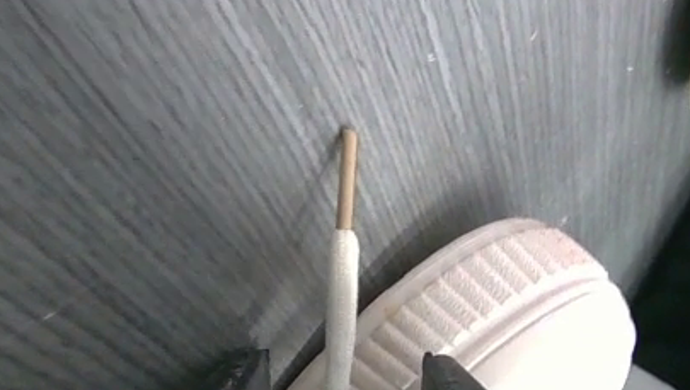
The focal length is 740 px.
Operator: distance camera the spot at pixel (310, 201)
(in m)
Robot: approx. 0.141 meters
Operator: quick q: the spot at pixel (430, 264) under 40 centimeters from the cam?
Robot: yes
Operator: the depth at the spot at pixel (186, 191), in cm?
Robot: approx. 11.5 centimeters
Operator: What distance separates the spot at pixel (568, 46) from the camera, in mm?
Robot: approx. 199 millimeters
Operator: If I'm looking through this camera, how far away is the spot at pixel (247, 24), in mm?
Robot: approx. 111 millimeters
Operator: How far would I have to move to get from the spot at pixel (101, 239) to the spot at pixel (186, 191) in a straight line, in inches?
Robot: approx. 0.6 inches
